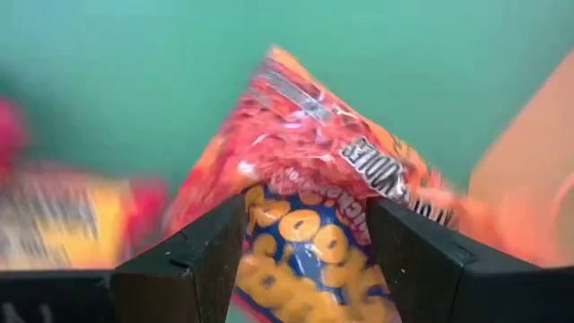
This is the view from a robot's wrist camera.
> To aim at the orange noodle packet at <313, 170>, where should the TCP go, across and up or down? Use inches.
0.0 in left, then 0.7 in up.
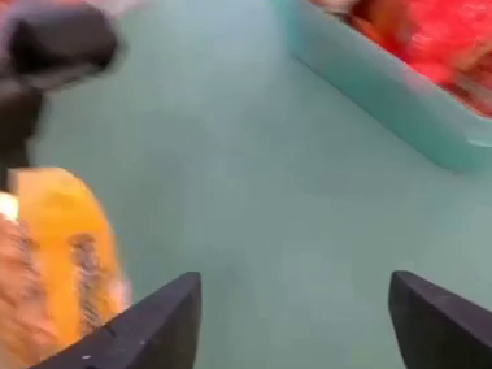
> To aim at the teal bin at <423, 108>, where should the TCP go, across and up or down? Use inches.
2.9 in right, then 1.3 in up.
